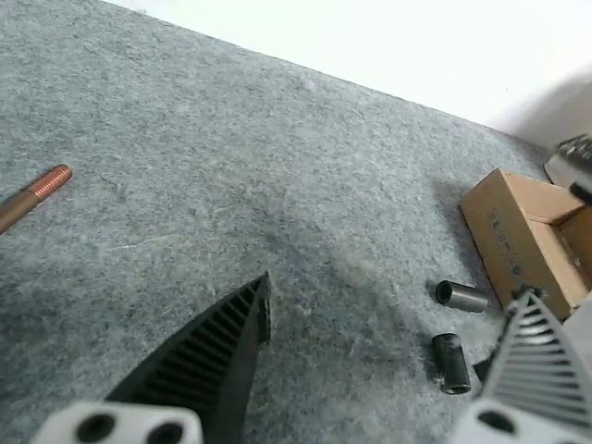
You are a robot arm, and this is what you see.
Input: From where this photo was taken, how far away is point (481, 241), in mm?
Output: About 367 mm
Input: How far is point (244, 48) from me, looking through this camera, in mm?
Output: About 405 mm
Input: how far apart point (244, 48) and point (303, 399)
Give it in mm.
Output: About 324 mm
